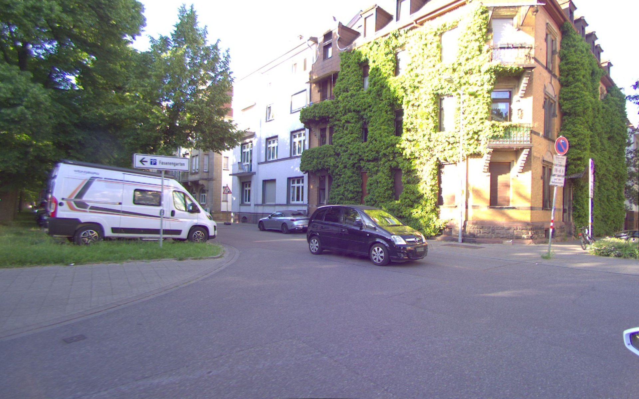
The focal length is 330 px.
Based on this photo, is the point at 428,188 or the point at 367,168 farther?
the point at 367,168

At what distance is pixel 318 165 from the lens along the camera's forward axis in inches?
870

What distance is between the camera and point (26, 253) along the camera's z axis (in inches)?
298

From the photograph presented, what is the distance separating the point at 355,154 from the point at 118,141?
13432 mm

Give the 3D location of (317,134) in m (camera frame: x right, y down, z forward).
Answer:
(-0.37, -4.77, 24.12)

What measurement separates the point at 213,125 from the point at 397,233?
36.4 ft

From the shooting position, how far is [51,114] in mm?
14957

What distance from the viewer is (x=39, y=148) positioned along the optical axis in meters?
13.8

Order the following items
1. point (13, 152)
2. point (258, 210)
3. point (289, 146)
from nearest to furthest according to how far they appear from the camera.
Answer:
point (13, 152), point (289, 146), point (258, 210)

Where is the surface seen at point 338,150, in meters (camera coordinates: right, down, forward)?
(1.12, -3.25, 21.43)

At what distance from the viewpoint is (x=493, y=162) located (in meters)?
15.7

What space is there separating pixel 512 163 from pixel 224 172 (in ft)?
103

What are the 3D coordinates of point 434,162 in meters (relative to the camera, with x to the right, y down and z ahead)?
(5.82, -1.99, 17.01)

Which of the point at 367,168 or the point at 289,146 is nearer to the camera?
the point at 367,168

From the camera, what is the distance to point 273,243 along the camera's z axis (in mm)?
13602

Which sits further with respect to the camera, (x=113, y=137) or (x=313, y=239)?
(x=113, y=137)

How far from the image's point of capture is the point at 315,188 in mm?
24044

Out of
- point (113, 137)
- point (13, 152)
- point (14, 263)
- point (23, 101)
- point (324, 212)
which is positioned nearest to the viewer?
point (14, 263)

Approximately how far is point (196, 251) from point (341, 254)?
4.40 metres

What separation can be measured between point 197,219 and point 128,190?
100 inches

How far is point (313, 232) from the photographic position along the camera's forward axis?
11108 mm

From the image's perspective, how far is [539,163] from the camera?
1696 centimetres

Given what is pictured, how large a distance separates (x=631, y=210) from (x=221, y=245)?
42.6 m
